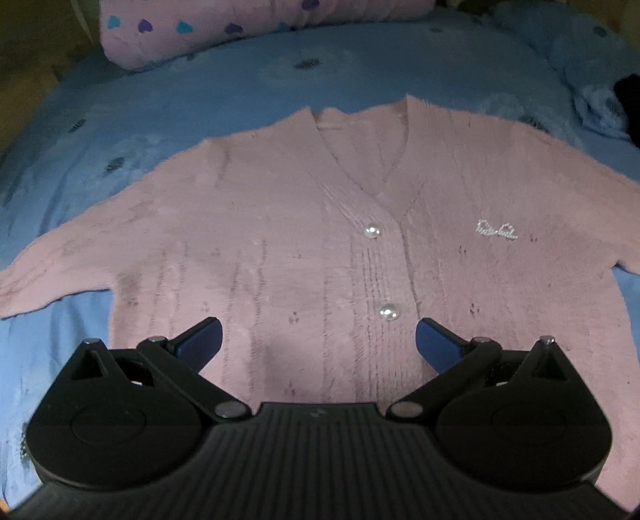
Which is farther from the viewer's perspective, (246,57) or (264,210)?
(246,57)

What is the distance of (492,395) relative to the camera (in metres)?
0.059

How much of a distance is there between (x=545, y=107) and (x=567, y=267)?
0.306 meters

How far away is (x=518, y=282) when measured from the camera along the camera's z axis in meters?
0.197

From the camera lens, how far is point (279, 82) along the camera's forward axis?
0.436 m

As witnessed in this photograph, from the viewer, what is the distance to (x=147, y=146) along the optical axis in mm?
386

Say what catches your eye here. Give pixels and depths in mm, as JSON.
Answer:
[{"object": "blue bedsheet", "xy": [160, 104], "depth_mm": 470}, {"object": "pink knitted cardigan", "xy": [279, 224], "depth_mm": 256}]

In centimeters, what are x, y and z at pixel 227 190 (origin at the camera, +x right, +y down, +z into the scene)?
(-9.4, -6.3, 28.8)

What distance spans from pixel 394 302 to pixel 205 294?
14.7 centimetres

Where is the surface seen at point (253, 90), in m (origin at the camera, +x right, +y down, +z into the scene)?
(-0.109, -0.266, 0.431)

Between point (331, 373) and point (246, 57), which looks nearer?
point (331, 373)

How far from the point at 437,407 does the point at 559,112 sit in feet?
1.630

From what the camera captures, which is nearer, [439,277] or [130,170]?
[439,277]

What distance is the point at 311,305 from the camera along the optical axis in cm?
21.3

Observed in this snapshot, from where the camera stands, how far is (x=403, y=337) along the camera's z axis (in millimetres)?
192

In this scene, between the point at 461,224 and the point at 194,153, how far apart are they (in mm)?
297

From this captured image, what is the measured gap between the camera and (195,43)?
57.6 cm

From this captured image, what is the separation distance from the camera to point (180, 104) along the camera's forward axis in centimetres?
45.1
